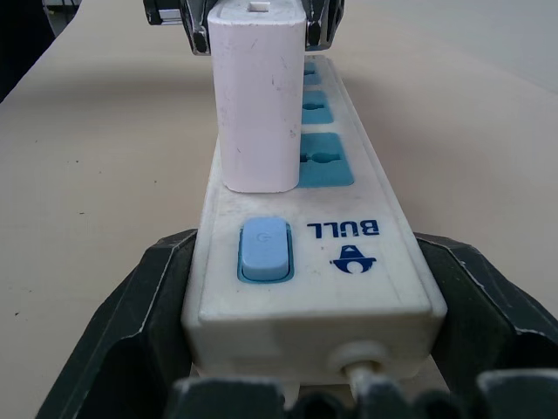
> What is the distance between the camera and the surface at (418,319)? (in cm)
6.7 cm.
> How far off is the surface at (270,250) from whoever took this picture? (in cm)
7.5 cm.
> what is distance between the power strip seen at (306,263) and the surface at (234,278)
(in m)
0.016 m.
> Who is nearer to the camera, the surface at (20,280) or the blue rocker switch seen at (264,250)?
The blue rocker switch seen at (264,250).
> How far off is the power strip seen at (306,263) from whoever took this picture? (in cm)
7.6 cm.
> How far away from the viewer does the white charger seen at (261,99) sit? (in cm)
7.9 cm.
